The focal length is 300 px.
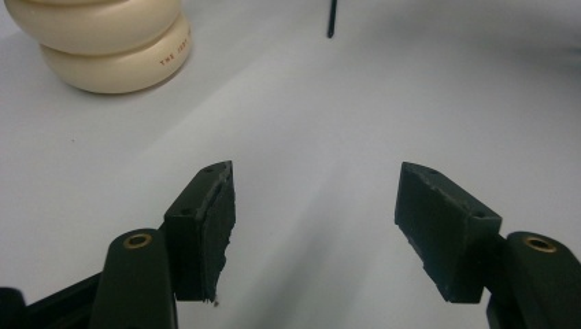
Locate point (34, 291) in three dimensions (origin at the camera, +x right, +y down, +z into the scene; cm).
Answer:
(-12.5, 6.2, 14.5)

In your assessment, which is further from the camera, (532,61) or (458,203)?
(532,61)

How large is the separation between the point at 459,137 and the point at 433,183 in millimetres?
162

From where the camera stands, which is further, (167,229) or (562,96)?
(562,96)

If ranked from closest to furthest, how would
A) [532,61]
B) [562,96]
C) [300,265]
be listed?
[300,265] < [562,96] < [532,61]

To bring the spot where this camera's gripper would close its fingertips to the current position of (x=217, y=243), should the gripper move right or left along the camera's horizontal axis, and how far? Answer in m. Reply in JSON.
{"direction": "left", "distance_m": 0.029}

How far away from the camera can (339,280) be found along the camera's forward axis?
0.520 feet

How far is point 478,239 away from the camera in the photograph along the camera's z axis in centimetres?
6.9

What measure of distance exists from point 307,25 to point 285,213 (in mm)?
195

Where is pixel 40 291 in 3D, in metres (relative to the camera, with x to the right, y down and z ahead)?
(-0.123, 0.062, 0.145)

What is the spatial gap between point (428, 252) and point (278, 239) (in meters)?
0.098

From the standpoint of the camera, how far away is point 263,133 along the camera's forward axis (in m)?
0.209

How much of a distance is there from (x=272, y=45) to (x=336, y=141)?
0.378ft

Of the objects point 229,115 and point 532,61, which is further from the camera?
point 532,61

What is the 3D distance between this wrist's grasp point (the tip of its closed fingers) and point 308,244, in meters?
0.067

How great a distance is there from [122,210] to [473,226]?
6.85 inches

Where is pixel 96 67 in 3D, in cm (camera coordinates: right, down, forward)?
(-12.7, -6.3, 19.3)

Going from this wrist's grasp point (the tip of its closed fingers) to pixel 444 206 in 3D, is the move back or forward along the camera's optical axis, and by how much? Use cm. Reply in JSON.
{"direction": "back", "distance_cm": 3.6}

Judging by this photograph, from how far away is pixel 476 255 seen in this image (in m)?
0.070

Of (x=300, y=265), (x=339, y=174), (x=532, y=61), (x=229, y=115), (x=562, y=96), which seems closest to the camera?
(x=300, y=265)

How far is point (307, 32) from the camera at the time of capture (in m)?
0.278

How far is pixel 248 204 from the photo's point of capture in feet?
0.587

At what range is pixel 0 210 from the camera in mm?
167

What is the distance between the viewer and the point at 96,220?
0.168m

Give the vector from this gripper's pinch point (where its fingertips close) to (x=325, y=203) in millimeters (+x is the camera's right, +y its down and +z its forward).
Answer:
(12, 16, 69)

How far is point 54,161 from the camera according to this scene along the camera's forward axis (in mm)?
186

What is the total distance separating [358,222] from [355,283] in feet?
0.114
